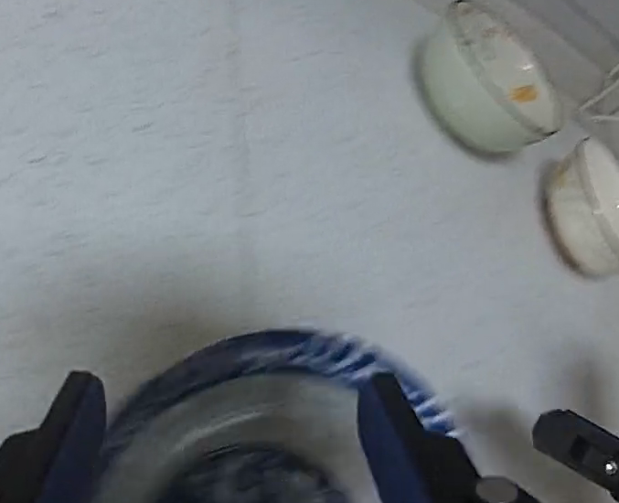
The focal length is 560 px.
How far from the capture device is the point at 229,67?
0.932 ft

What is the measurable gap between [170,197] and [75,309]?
66 millimetres

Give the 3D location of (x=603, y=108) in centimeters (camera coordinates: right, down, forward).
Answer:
(37.5, -17.3, 62.2)

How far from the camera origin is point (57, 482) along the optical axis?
78 millimetres

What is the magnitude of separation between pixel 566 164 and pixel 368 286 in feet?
0.768

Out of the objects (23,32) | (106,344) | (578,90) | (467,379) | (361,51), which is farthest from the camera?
(578,90)

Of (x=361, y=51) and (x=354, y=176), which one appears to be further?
(x=361, y=51)

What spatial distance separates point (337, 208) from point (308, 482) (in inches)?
5.45

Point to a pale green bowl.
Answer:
[488,77]

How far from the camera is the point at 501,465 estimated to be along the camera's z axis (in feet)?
0.966

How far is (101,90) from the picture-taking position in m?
0.234

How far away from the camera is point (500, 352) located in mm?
328

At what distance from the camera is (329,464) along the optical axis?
21.8 cm

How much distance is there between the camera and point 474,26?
15.18 inches

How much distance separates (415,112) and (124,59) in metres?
0.200

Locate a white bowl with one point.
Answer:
(598, 205)

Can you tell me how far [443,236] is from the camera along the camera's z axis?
0.334 m

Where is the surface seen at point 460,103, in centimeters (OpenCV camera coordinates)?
(10.3, -9.7, 35.8)
